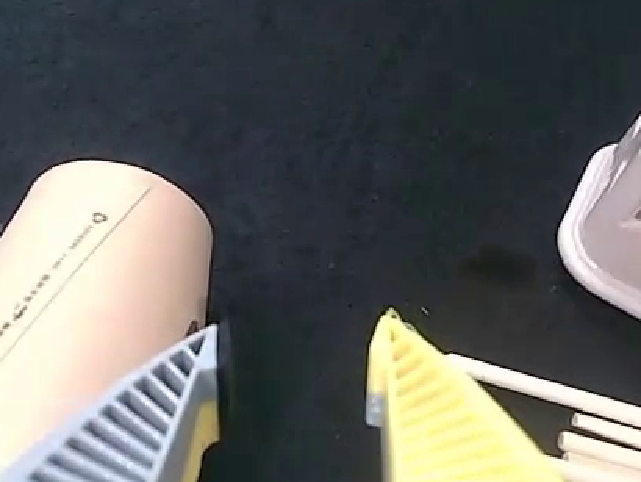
[request] How far is the surface at column 14, row 113 from me, looking through this camera in cm?
[reply] roughly 23.6 centimeters
[request] Depth to the surface at column 482, row 421, please. (in cm)
[reply] roughly 10.5 centimeters
[request] What's the distance from my viewpoint to the surface at column 344, row 456 in cm?
[reply] roughly 20.0 centimeters
[request] What is the distance between the camera and the surface at column 160, row 435 in cm?
[reply] roughly 9.8 centimeters
[request] depth of the surface at column 402, row 163
(in cm)
[reply] roughly 25.1 centimeters
[request] What's the range from the camera to the surface at column 583, row 291 in cm?
[reply] roughly 23.7 centimeters
[request] Range to the surface at column 254, row 232 in cm?
[reply] roughly 22.9 centimeters
